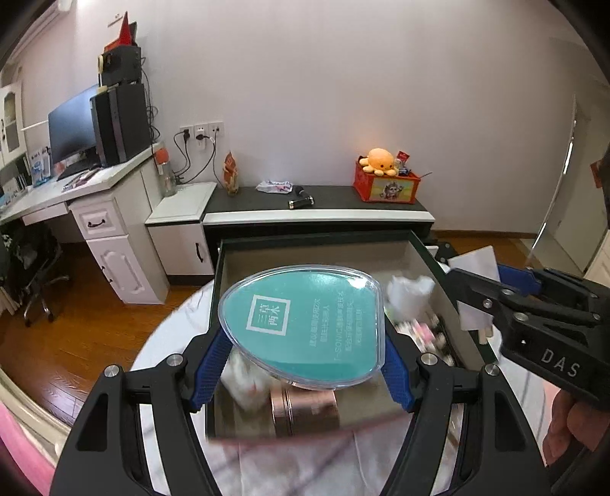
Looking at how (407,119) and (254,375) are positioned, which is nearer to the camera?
(254,375)

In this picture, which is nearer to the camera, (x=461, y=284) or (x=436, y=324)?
(x=461, y=284)

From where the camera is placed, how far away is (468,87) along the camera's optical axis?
0.93 metres

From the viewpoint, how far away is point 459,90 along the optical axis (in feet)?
3.14

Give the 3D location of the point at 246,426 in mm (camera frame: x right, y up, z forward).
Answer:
(-49, -163, 171)

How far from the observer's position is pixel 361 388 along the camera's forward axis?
20.6 centimetres

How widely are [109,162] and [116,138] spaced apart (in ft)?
0.40

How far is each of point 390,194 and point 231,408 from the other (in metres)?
1.24

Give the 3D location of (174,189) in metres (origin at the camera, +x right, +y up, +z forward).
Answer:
(-0.700, 0.346, 1.151)

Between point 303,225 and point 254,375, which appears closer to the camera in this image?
point 254,375

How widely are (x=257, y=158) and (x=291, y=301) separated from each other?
125.8cm

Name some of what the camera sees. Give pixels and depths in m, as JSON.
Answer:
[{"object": "open dark-rimmed drawer tray", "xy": [427, 263], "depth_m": 0.295}, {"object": "copper-coloured round tin", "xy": [305, 414], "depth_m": 0.149}]

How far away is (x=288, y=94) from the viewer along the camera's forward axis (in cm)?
100.6

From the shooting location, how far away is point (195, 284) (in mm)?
1234

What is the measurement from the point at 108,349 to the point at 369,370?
1.36 m

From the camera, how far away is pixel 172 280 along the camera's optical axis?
1202 mm

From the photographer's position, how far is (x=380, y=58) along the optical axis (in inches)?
34.71

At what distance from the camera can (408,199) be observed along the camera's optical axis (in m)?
1.21
